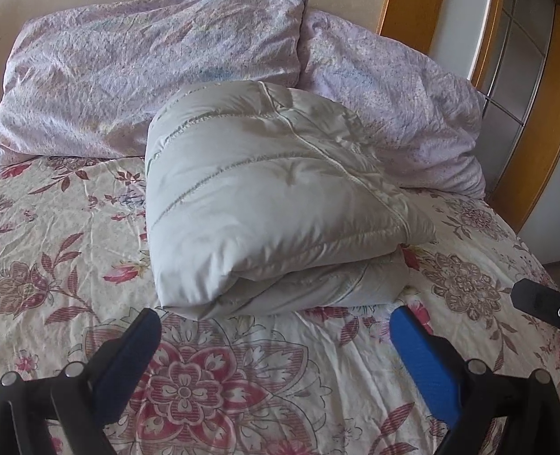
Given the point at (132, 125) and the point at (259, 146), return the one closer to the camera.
The point at (259, 146)
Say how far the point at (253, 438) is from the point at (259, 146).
23 centimeters
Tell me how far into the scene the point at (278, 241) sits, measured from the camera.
18 centimeters
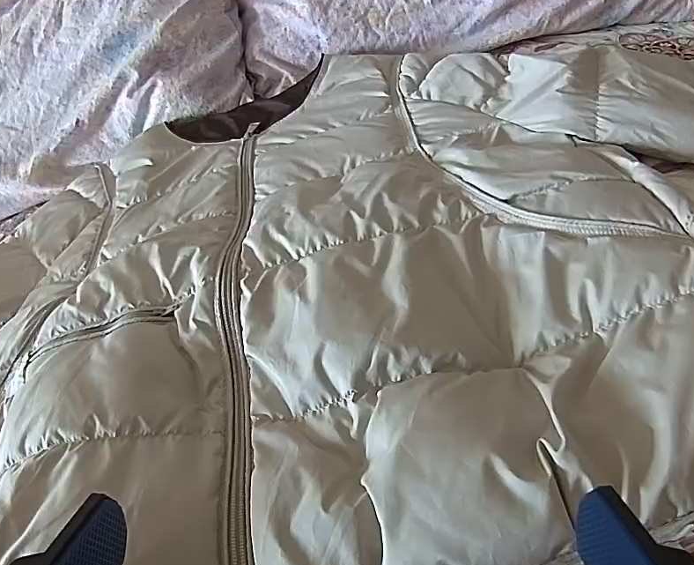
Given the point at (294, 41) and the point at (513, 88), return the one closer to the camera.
The point at (513, 88)
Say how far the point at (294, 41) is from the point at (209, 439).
50 centimeters
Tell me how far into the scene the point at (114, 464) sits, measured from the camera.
23 centimeters
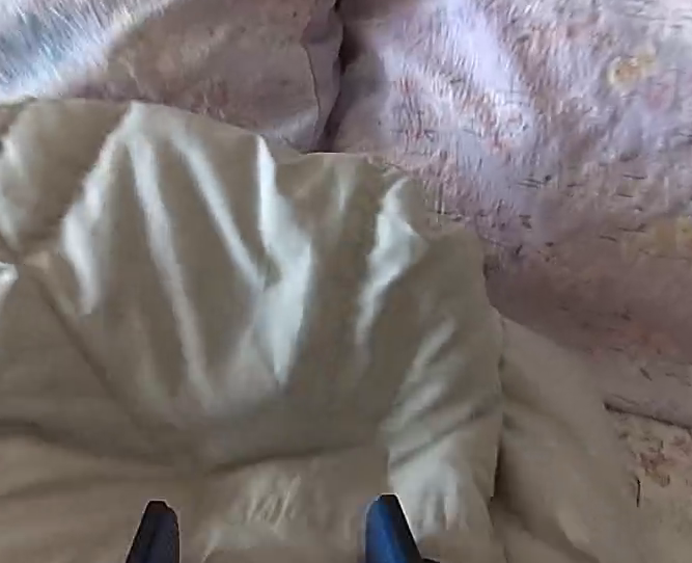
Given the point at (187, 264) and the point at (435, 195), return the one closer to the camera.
The point at (187, 264)
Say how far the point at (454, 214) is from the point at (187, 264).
15 centimeters
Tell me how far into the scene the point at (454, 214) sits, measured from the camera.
26 centimeters
